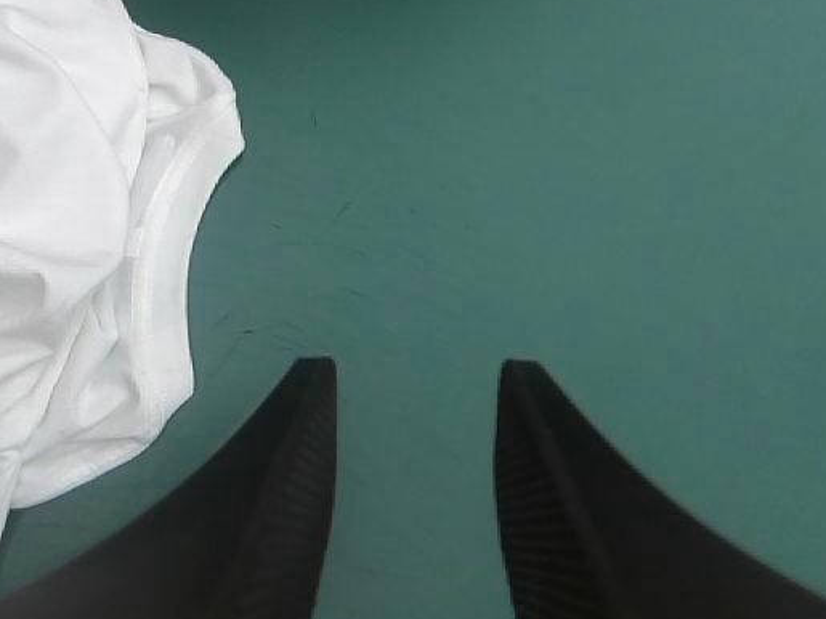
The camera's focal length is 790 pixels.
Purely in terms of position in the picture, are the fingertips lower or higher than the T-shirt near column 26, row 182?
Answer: Lower.
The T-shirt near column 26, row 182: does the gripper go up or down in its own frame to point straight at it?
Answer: Down.
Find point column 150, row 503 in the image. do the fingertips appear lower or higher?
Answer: Higher.
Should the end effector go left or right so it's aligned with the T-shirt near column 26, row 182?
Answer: Left.
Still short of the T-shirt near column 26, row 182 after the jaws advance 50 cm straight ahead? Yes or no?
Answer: No.
